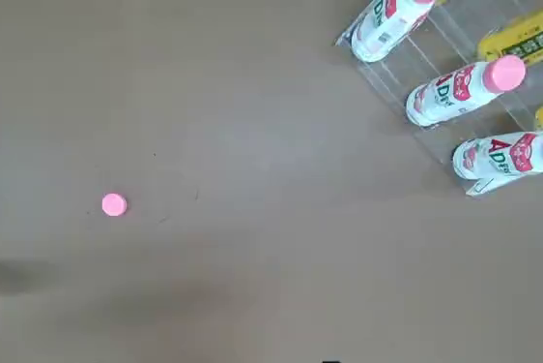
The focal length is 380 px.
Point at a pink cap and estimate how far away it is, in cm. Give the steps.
Position in the image: (505, 73)
Opposite edges: (497, 60), (512, 89)
Size in pixels = sqrt((512 - 497)**2 + (89 - 60)**2) = 33 px
Real size ~ 3.8 cm
Distance from the camera = focal length * real size / size in pixels = 380 * 3.8 / 33 = 43.8 cm
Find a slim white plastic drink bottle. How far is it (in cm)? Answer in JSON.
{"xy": [514, 154], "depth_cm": 49.9}
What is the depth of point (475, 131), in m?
0.626
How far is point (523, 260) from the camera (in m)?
0.655
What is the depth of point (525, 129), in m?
0.545
